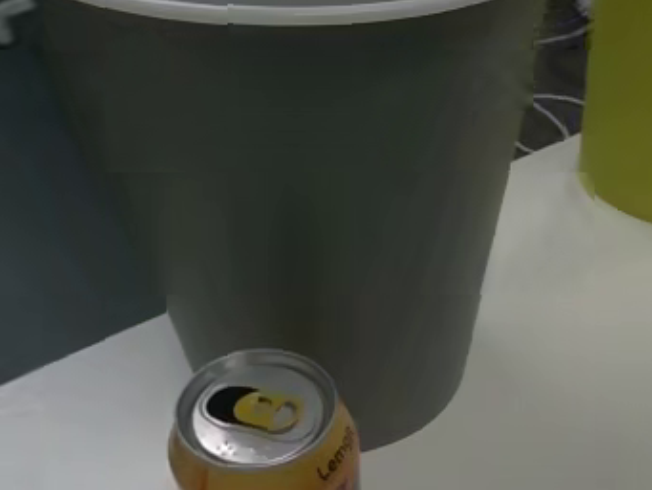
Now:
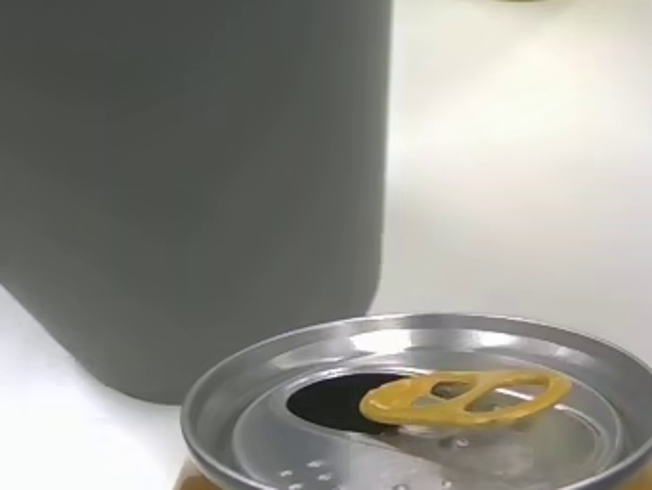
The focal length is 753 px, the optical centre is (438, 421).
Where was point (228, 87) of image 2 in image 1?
[346, 211]
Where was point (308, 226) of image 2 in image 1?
[388, 329]
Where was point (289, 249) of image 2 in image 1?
[368, 341]
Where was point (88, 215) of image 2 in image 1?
[231, 270]
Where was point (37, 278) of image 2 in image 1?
[187, 306]
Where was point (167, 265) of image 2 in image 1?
[274, 322]
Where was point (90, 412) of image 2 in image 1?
hidden
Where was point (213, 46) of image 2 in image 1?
[341, 183]
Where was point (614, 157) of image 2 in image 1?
out of view
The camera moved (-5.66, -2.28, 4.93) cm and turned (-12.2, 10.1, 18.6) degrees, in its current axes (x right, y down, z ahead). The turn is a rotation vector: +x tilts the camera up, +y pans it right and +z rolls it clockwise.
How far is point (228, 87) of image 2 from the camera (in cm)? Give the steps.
In image 1: (346, 211)
Lens distortion: small
Without the rotation = (346, 211) rotated by (12.2, -10.1, -18.6) degrees = (94, 82)
Parallax in x = 94 − 228 = -134 px
Pixels from centre = 94 − 438 = -344 px
Depth = (focal length × move right − pixels from centre × move ahead) ÷ parallax = (753 × (-5.66) − (-344) × 4.93) ÷ (-134) = (-4261.98 − (-1695.92)) ÷ (-134) = -2566.06 ÷ (-134) = 19.1 cm
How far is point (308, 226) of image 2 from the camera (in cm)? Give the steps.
In image 1: (388, 329)
Lens distortion: small
Without the rotation = (388, 329) rotated by (12.2, -10.1, -18.6) degrees = (191, 202)
Parallax in x = 191 − 308 = -117 px
Pixels from centre = 191 − 438 = -247 px
Depth = (focal length × move right − pixels from centre × move ahead) ÷ parallax = (753 × (-5.66) − (-247) × 4.93) ÷ (-117) = (-4261.98 − (-1217.71)) ÷ (-117) = -3044.27 ÷ (-117) = 26.0 cm
